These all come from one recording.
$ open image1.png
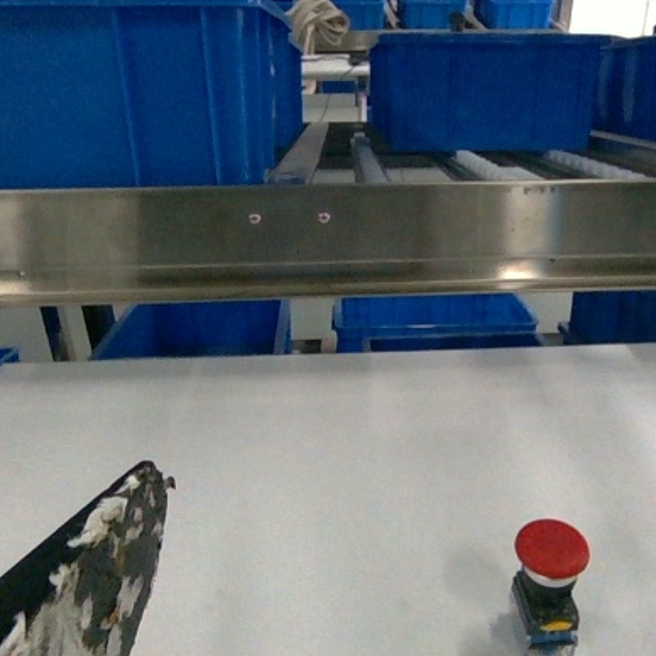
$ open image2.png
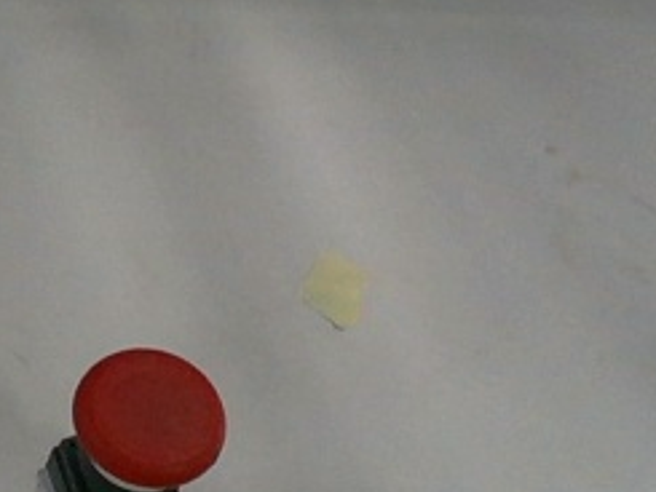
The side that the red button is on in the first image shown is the right.
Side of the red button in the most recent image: left.
